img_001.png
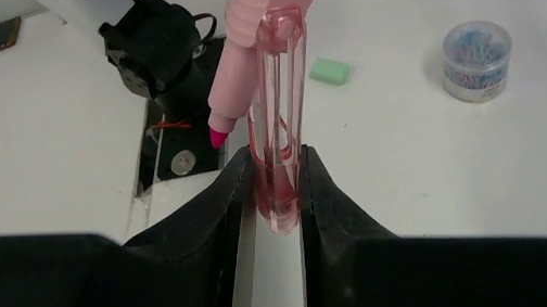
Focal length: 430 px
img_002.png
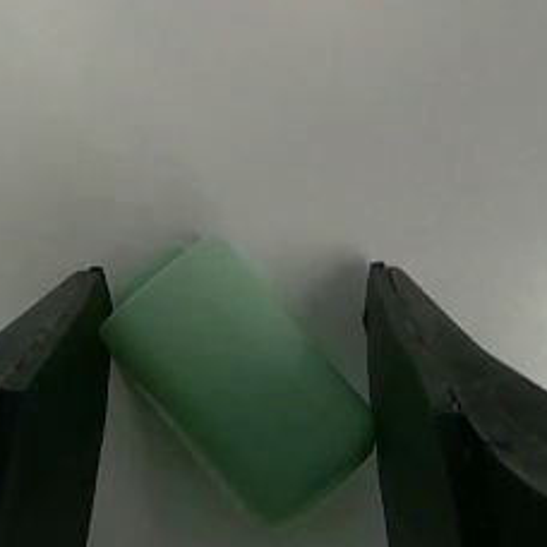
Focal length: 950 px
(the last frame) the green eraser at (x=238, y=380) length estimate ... 3.9 cm
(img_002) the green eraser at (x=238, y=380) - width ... 2.2 cm
